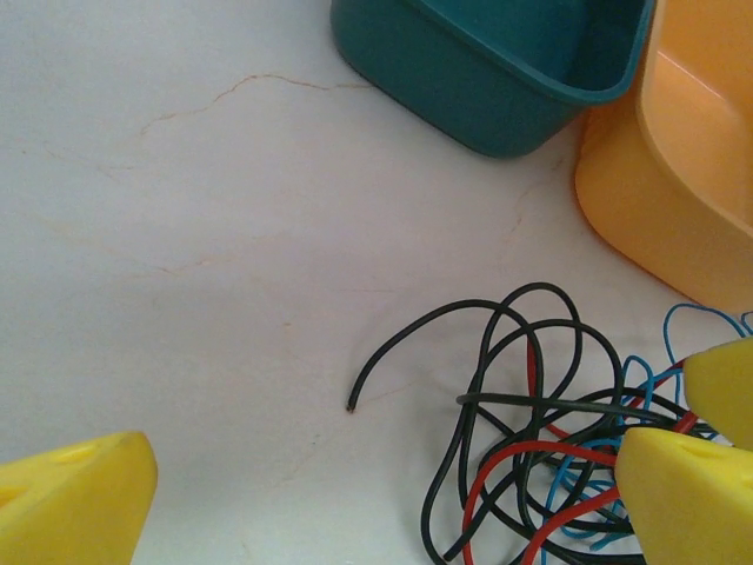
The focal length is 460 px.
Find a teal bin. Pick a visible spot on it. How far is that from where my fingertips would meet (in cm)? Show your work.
Where the fingertips would meet: at (384, 454), depth ~ 9.4 cm
Teal bin: at (495, 71), depth ~ 20.5 cm
Ahead = object depth - fingertip depth = 20.5 - 9.4 = 11.1 cm
Right of the fingertips ~ 5.1 cm
Down from the fingertips ~ -12.8 cm
Total distance = sqrt(ahead**2 + right**2 + down**2) = sqrt(11.1**2 + 5.1**2 + (-12.8)**2) = 17.7 cm
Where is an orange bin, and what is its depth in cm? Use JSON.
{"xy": [665, 164], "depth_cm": 21.0}
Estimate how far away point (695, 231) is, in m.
0.225
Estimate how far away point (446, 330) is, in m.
0.211
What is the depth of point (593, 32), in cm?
31.9
